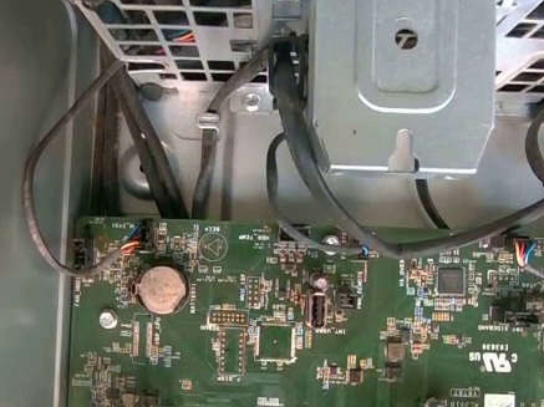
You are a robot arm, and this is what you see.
The point at column 389, row 284 or the drive cage at column 396, row 51, which one's closer? Use a full sentence. In the depth comparison of the drive cage at column 396, row 51 and the point at column 389, row 284, the closer one is the drive cage at column 396, row 51.
Report the depth difference of the point at column 234, row 281 with respect to the point at column 445, row 93. Use millimetres. Use a full sentence. The point at column 234, row 281 is farther from the camera than the point at column 445, row 93 by 75 millimeters.
Find the distance between the point at column 321, row 263 and the camera. Use millimetres. Use a full sentence. The point at column 321, row 263 sits 212 millimeters from the camera.
Is the separation between the motherboard at column 359, row 351 and the camera under 470 millimeters? (Y/N) Y
Work out how far the point at column 145, row 159 is from the camera's viewpoint. Use millimetres. Use a full sentence. In camera coordinates, the point at column 145, row 159 has a depth of 223 millimeters.
Please report the distance between the lens and the point at column 537, row 341. Use millimetres. Use a full sentence. Relative to the camera, the point at column 537, row 341 sits at a depth of 209 millimeters.
Quick check: how far is the motherboard at column 359, row 351 from the drive cage at column 396, row 51? Use millimetres. Use a full sentence. Going straight from the motherboard at column 359, row 351 to the drive cage at column 396, row 51 covers 126 millimeters.
Tell me if the point at column 106, row 137 is beyond 500 millimeters from the camera. (Y/N) N
